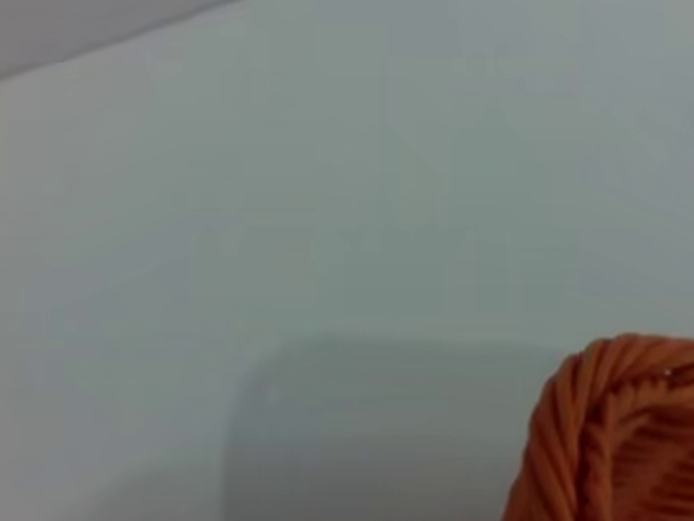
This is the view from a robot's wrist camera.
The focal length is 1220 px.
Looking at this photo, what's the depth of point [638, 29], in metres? About 0.420 m.
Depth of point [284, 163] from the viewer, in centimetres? It's roughly 33.2 cm from the lens.
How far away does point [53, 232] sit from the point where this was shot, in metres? About 0.294 m.
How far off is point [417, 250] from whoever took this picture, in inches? Estimated at 13.3 in.
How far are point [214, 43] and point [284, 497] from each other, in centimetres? Straight line: 12.9 cm.
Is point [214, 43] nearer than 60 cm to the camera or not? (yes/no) Yes.
